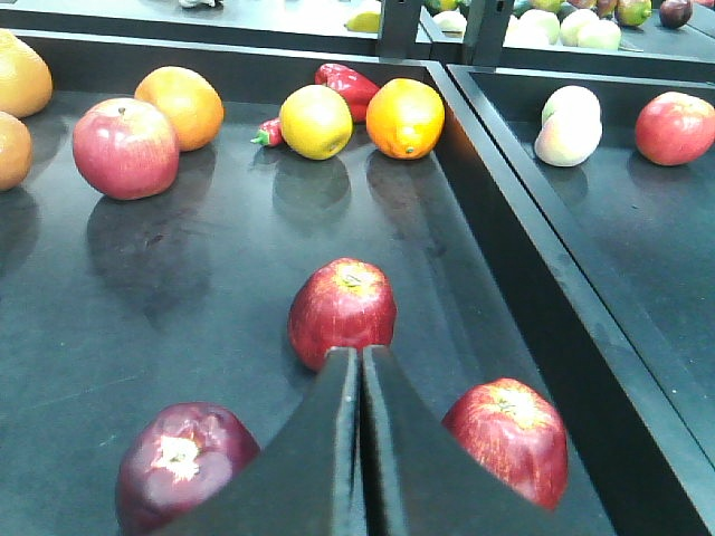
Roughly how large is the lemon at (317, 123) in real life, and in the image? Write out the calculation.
Real size ≈ 8.4 cm
Opposite edges: (289, 95), (342, 148)
Size in the image = √((342 - 289)² + (148 - 95)²) = 75 px
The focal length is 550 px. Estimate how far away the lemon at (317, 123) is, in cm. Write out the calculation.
Distance = focal length × real size / size in the image = 550 × 8.4 / 75 = 61.6 cm
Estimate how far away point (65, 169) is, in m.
0.592
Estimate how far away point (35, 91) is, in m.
0.651
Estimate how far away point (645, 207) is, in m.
0.658
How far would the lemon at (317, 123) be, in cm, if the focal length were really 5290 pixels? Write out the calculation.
Distance = focal length × real size / size in the image = 5290 × 8.4 / 75 = 592.5 cm
